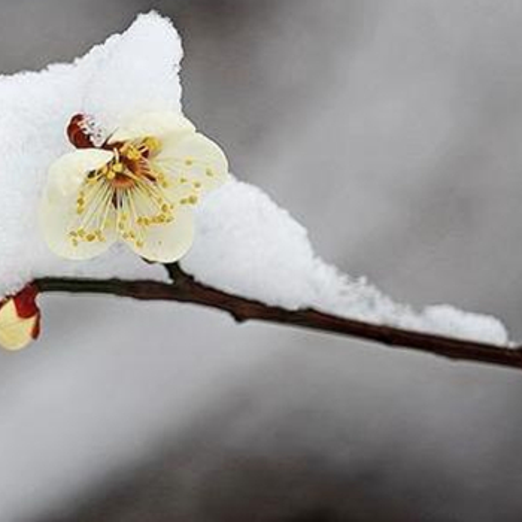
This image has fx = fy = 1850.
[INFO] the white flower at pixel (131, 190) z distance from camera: 24 cm
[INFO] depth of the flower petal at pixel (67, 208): 23 cm
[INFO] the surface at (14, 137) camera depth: 24 cm
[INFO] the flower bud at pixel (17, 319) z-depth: 24 cm
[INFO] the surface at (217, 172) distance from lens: 23 cm
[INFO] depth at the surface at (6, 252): 24 cm
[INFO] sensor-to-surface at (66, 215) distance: 23 cm
